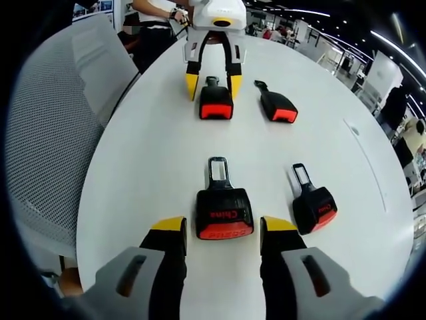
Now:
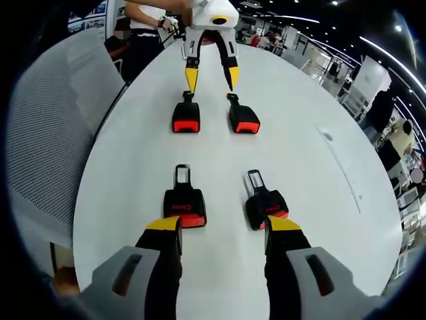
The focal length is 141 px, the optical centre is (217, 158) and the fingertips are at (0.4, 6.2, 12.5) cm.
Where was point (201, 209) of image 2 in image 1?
[248, 214]
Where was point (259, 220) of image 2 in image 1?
[310, 222]
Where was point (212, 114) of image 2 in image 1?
[242, 100]
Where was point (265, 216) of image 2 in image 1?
[315, 217]
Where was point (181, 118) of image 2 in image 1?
[210, 102]
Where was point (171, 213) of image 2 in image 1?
[209, 221]
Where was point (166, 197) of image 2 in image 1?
[199, 200]
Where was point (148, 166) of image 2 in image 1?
[170, 159]
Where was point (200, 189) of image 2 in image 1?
[243, 189]
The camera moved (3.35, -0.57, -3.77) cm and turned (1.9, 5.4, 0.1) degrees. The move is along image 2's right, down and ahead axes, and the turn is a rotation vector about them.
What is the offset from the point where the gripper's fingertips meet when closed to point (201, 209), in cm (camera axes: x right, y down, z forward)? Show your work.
Match in image 1: (248, 214)
Lens distortion: small
With the camera's turn undone = (248, 214) rotated by (-1.9, -5.4, -0.1) degrees = (235, 218)
Parallax in x = 235 − 201 = 34 px
Pixels from centre = 235 − 217 = 18 px
Depth = (focal length × move right − pixels from centre × move ahead) / parallax = (141 × 3.35 − 18 × (-3.77)) / 34 = (472.35 − (-67.86)) / 34 = 540.21 / 34 = 15.9 cm
Right of the camera ≈ -1.9 cm
Down from the camera ≈ 5.9 cm
Offset = (right, down, depth) − fingertips = (-1.9, 5.9, 15.9) − (0.4, 6.2, 12.5) = (-2.3, -0.3, 3.4) cm
Between the fingers? no
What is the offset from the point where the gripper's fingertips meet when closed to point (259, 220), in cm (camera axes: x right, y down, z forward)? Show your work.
Match in image 1: (310, 222)
Lens distortion: too large to triangulate
Estimated depth ≈ 15.6 cm
Right of the camera ≈ 5.1 cm
Down from the camera ≈ 7.5 cm
Offset = (right, down, depth) − fingertips = (5.1, 7.5, 15.6) − (0.4, 6.2, 12.5) = (4.7, 1.3, 3.1) cm
Between the fingers? no
